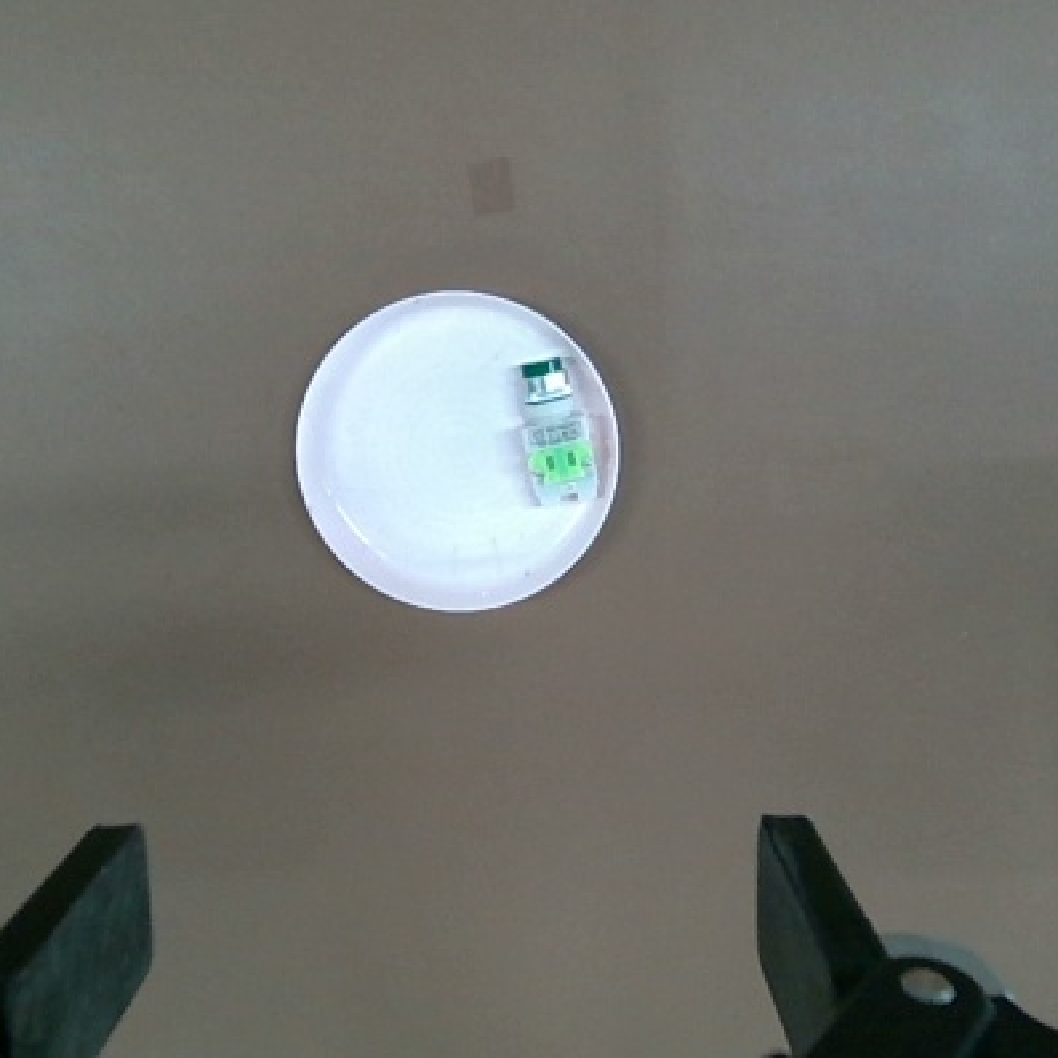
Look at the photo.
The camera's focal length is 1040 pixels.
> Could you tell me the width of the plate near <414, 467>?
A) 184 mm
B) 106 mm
A
